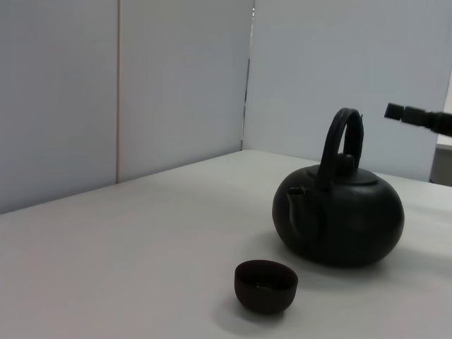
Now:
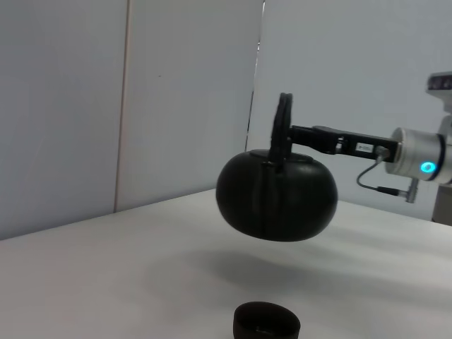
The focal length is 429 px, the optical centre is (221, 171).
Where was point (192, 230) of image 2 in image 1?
[194, 197]
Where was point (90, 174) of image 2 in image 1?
[91, 145]
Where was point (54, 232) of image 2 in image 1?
[59, 203]
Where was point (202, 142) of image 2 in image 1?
[201, 111]
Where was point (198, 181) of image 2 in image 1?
[198, 151]
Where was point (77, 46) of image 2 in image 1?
[71, 17]
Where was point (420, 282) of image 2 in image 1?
[416, 239]
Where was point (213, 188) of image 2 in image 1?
[214, 157]
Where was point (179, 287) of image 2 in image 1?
[182, 250]
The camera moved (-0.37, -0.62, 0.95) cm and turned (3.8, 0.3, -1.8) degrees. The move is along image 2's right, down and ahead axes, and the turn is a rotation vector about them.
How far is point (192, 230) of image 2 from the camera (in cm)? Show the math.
Match in image 1: (194, 197)
Lens distortion: small
Without the rotation = (194, 197) rotated by (-3.8, -0.3, 1.8) degrees = (190, 225)
Shift in y = 225 - 230 = -5 px, too small to triangulate
Estimated depth: about 61.0 cm
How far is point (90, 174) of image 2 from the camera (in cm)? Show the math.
Match in image 1: (91, 145)
Lens distortion: small
Without the rotation = (91, 145) rotated by (-3.8, -0.3, 1.8) degrees = (89, 169)
Shift in y = 169 - 174 = -5 px, too small to triangulate
Estimated depth: about 60.0 cm
